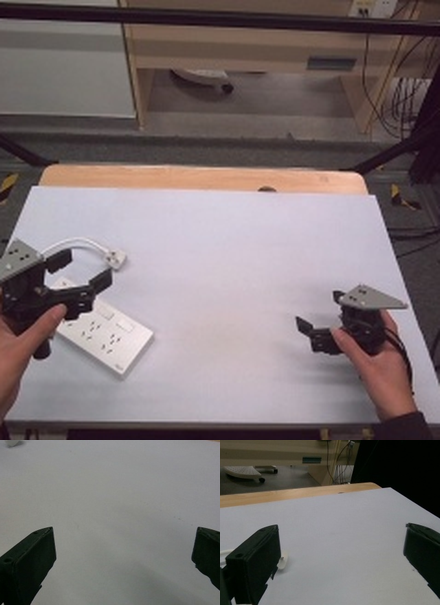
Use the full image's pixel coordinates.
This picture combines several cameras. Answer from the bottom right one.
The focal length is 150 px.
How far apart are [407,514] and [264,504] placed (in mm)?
459

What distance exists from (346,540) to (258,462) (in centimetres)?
127.3

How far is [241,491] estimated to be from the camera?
4.788 ft

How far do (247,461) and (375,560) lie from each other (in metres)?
1.35

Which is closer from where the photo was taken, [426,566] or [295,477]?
[426,566]

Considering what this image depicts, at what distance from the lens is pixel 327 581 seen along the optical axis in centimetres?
26.6

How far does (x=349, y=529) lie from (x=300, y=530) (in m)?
0.13

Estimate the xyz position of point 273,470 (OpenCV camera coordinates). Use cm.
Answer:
(-74.9, -68.5, 194.7)

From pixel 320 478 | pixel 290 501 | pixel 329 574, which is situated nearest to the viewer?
pixel 329 574

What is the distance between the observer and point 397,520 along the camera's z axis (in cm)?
47.6

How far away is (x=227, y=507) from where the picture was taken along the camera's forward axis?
14.41 inches

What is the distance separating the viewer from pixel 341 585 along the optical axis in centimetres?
26.6

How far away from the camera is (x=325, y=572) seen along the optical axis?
0.919 feet

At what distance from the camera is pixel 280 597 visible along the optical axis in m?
0.23

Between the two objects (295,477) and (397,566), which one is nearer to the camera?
(397,566)

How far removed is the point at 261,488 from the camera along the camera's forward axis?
157.8 cm

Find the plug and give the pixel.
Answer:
(282,561)

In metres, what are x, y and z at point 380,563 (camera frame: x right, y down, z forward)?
(0.109, 0.088, 0.323)
